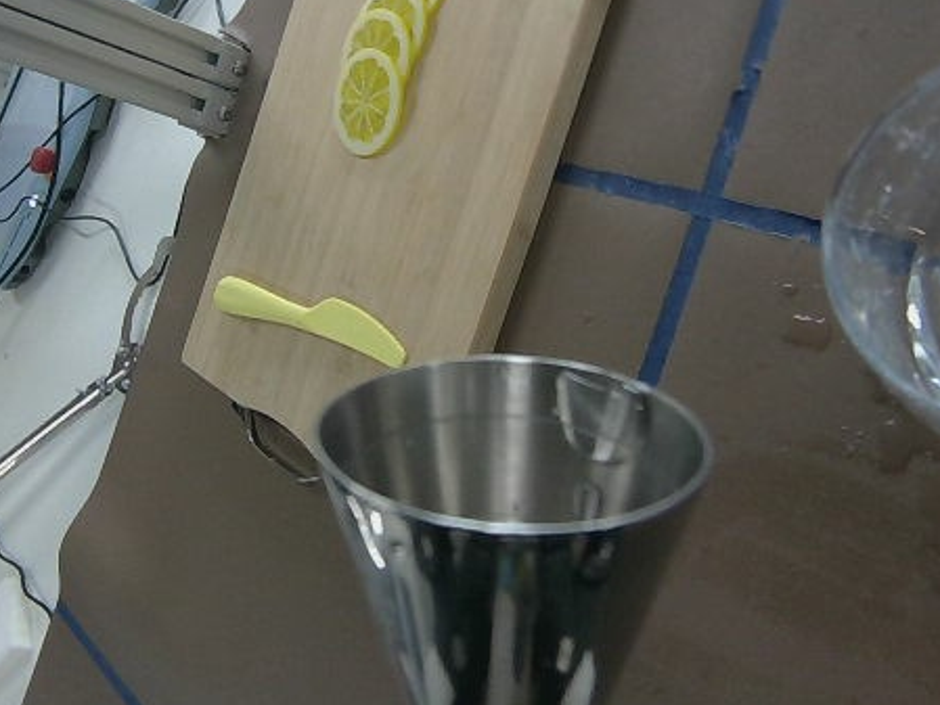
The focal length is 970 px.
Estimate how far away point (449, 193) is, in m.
0.496
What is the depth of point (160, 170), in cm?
95.3
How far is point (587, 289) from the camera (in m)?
0.442
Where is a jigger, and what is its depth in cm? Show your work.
Pixel: (509, 557)
Edge pixels: (350, 550), (670, 550)
Span in pixels = 670 - 350 = 320 px
Real span: about 5.9 cm
Depth = focal length * real span / span in pixels = 970 * 5.9 / 320 = 17.9 cm
